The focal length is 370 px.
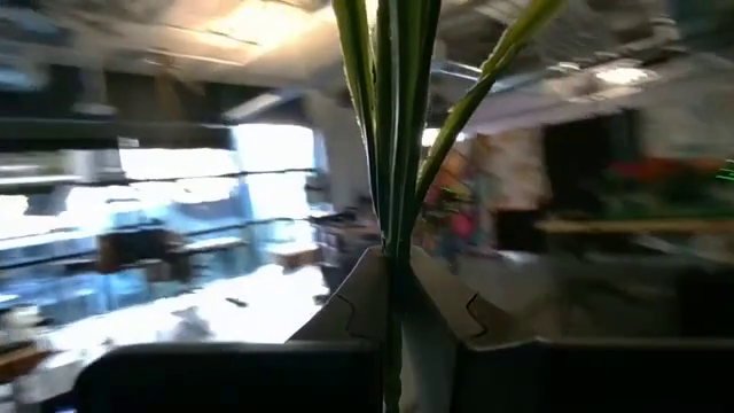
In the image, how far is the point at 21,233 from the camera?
141.63 inches

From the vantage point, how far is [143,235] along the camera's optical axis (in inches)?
163.97

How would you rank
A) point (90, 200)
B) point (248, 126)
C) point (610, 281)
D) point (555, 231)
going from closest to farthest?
point (610, 281)
point (555, 231)
point (90, 200)
point (248, 126)

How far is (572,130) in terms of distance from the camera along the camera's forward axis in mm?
3467

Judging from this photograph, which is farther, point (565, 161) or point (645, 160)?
point (565, 161)

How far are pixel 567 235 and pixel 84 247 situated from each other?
4785mm

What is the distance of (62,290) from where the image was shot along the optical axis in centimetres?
374.2

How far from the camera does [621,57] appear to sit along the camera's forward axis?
3222 millimetres

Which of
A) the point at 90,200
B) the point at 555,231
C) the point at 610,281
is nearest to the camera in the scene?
the point at 610,281

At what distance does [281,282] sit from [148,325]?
1.591 metres

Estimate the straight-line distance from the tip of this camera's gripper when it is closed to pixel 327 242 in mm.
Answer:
4551

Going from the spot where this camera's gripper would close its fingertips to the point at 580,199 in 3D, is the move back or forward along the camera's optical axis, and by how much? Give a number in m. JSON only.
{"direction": "forward", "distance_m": 3.242}

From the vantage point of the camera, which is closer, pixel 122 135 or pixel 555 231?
pixel 555 231

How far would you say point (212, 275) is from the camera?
4523mm

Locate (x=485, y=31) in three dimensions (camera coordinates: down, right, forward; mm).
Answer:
(-1787, 1245, 3856)

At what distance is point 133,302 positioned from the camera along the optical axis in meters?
4.061

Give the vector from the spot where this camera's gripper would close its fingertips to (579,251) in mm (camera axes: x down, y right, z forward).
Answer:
(398, 1850, 3119)

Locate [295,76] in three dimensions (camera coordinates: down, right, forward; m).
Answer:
(-1.526, -0.843, 4.468)

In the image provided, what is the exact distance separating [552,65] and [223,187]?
3.876 meters

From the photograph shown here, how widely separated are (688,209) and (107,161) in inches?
210.72

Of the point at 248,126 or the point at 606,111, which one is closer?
the point at 606,111

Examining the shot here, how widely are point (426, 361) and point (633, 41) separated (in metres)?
4.093

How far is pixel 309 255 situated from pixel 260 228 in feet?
2.322

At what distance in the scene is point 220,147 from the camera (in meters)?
4.659

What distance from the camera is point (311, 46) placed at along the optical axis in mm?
4099

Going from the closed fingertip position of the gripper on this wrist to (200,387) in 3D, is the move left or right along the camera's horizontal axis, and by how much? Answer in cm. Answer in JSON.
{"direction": "left", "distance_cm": 2.6}

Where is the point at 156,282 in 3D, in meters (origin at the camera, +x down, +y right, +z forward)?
(0.893, -2.366, 4.199)
